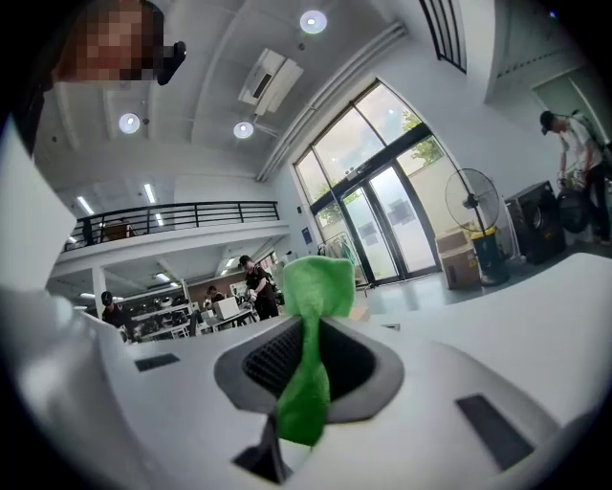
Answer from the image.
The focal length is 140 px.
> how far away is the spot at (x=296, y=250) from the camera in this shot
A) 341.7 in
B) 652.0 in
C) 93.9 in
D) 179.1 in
D)
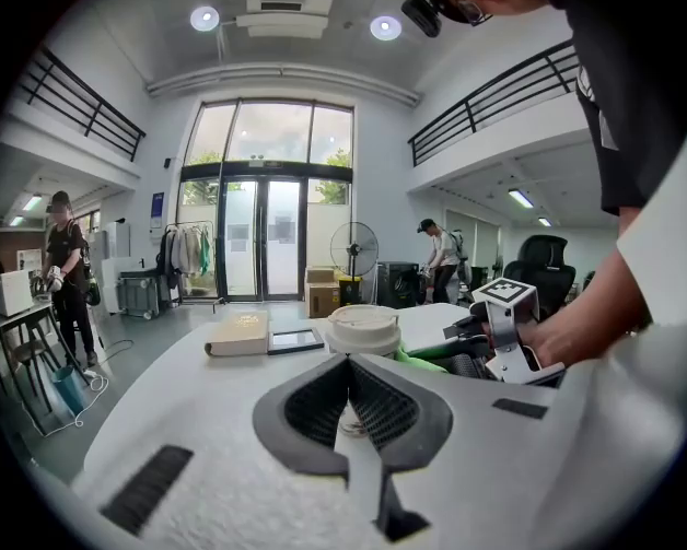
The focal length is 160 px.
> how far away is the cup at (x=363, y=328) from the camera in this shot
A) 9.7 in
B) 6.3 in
B)
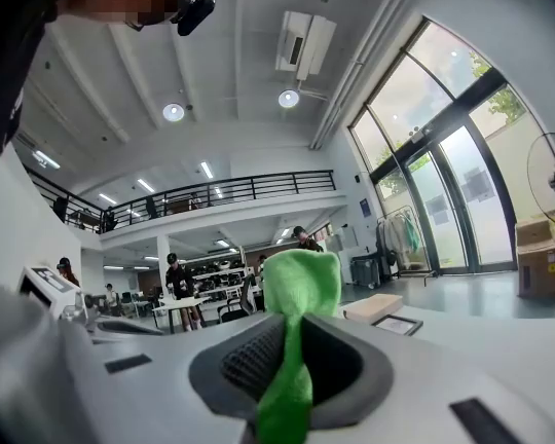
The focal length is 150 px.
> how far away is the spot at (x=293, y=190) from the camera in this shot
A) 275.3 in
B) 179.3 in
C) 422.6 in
B)
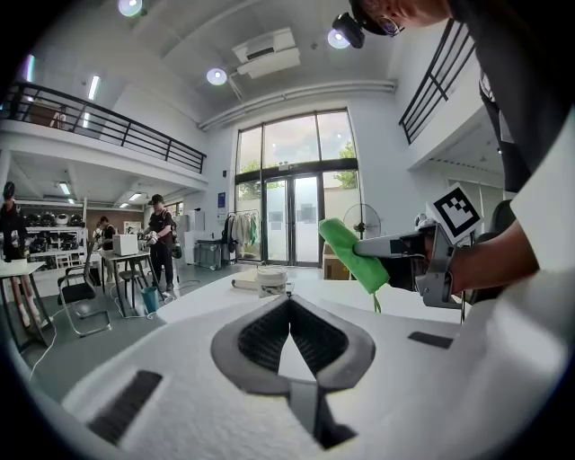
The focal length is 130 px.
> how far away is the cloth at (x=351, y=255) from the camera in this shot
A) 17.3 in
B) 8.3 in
B)
